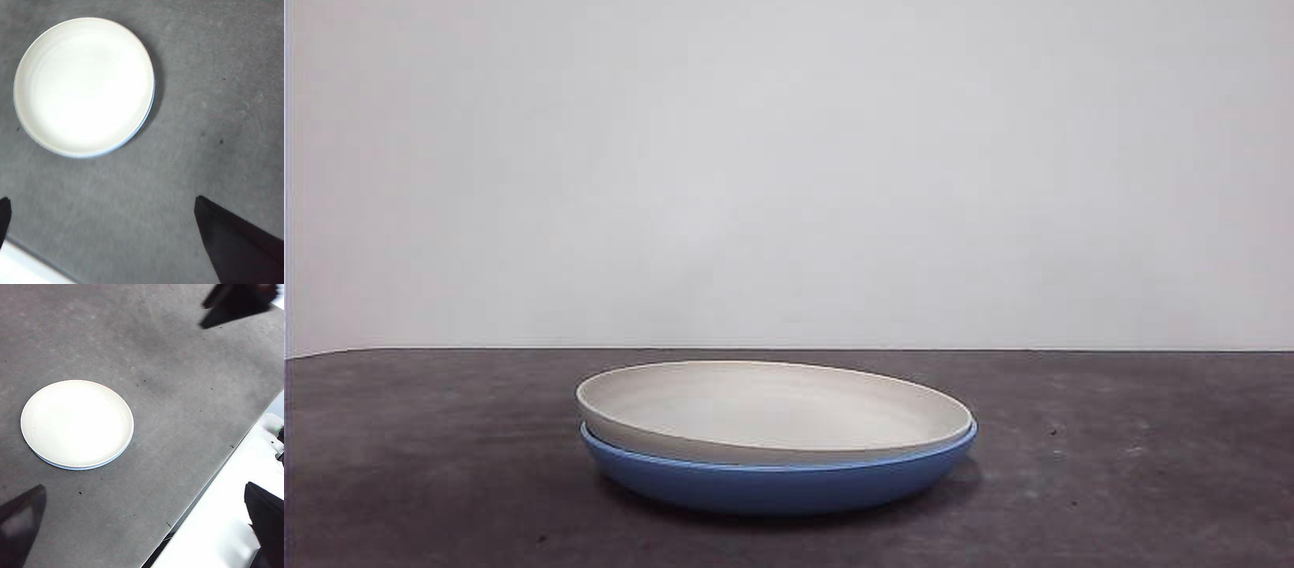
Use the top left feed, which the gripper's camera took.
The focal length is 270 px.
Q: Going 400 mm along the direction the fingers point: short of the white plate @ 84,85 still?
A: No
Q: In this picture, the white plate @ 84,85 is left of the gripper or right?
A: Left
